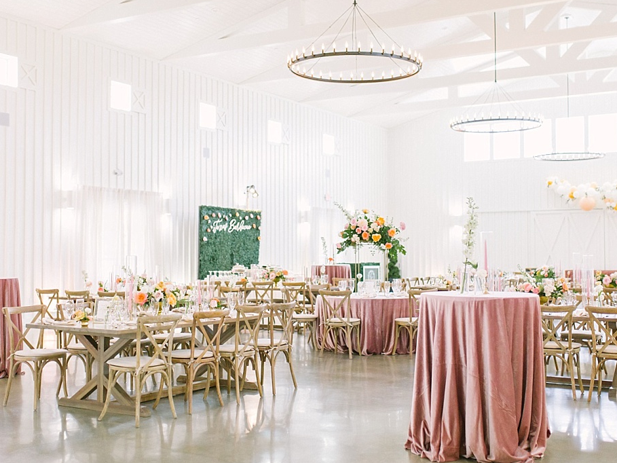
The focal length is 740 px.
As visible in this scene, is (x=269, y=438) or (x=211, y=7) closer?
(x=269, y=438)

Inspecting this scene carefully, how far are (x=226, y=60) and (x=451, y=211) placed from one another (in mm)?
8390

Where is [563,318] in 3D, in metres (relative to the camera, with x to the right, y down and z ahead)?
(2.40, 0.82, 6.93)

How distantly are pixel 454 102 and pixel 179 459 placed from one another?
46.3 ft

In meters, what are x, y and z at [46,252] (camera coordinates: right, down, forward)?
(-4.02, 0.32, 11.35)

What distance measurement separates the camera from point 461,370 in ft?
15.5

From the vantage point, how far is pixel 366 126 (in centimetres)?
1981

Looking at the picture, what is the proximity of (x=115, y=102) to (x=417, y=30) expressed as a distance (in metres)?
6.04

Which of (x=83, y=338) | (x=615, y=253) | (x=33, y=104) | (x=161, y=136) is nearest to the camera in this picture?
(x=83, y=338)

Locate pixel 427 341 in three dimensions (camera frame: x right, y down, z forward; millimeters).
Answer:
(795, 730, 4896)

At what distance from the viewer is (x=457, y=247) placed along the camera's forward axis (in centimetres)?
1957

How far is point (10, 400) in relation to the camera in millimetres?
6654

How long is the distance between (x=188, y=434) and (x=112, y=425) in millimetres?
700

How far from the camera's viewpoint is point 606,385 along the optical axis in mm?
7061

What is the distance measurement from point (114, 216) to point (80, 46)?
281 centimetres

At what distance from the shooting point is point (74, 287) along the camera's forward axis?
11799 millimetres

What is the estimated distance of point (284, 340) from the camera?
23.5ft

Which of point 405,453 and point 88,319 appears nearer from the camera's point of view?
point 405,453

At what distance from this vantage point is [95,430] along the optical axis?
18.1ft

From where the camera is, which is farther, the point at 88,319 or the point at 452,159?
the point at 452,159

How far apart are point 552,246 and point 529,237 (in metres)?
0.63

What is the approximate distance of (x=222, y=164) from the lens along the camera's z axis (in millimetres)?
14811

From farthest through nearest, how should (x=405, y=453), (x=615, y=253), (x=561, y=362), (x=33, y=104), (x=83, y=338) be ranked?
(x=615, y=253)
(x=33, y=104)
(x=561, y=362)
(x=83, y=338)
(x=405, y=453)
